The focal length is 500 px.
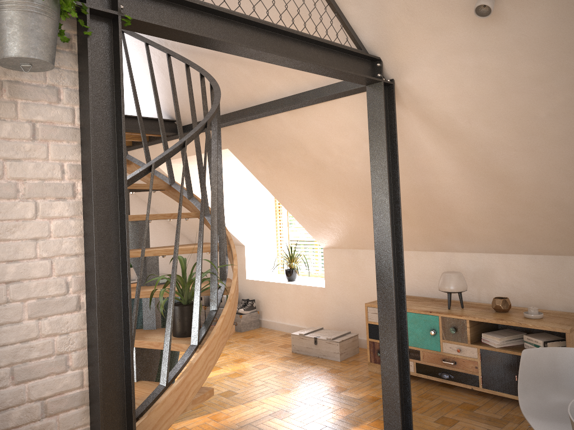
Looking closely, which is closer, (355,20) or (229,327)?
(229,327)

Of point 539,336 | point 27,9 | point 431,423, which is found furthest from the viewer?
point 539,336

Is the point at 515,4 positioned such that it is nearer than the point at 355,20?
Yes

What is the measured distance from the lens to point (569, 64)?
266 cm

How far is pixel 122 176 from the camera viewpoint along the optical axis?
1.94m

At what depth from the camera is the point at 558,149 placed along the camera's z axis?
3157mm

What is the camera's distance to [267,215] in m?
7.23

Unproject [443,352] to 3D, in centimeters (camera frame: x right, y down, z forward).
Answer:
(130, 132, 412)

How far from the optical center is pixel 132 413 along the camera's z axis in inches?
74.9

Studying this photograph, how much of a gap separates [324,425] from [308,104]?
7.73 ft

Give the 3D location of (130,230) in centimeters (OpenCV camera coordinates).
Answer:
(-108, 25, 342)

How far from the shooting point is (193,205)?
12.5 feet

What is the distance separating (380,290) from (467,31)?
1.65 m

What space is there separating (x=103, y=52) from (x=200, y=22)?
522mm

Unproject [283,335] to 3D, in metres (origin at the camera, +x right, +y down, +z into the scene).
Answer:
(-0.05, 1.76, 6.17)

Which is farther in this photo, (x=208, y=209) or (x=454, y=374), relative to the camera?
(x=454, y=374)

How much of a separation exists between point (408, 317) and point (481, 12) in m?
2.74

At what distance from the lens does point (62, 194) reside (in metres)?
1.86

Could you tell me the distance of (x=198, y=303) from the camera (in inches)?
99.8

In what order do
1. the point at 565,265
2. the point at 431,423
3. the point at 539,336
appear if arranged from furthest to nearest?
the point at 565,265 > the point at 539,336 > the point at 431,423

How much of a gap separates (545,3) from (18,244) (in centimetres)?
259

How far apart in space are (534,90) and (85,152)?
2464 millimetres

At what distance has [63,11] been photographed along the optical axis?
1751mm
